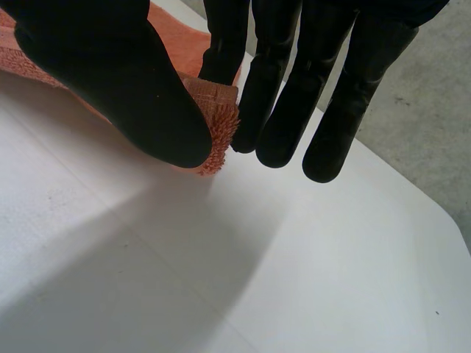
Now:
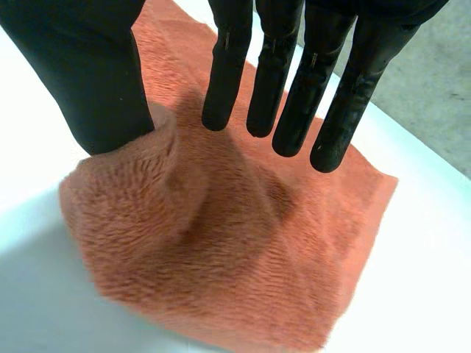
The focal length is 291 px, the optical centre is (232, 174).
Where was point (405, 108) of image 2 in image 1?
hidden
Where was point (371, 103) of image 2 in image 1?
[316, 108]
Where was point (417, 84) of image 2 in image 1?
hidden
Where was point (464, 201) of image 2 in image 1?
[403, 218]
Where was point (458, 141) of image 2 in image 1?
[406, 149]
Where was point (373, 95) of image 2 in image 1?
[318, 100]
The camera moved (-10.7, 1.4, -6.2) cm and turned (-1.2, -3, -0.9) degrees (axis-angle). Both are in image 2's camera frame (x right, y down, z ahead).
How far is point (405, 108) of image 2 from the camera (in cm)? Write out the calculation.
In image 1: hidden, so can't triangulate
Estimated depth ≈ 64.7 cm
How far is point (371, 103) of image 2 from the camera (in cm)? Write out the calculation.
In image 1: (316, 108)
Lens distortion: small
With the camera's turn undone = (316, 108) rotated by (1.2, 3, 0.9) degrees = (334, 102)
Disparity in x = 334 - 371 = -37 px
Pixels from centre = 334 - 232 = 102 px
Depth = (focal length * move right - pixels from centre * move ahead) / disparity = (291 * (-10.7) - 102 * (-6.2)) / (-37) = (-3113.7 - (-632.4)) / (-37) = -2481.3 / (-37) = 67.1 cm
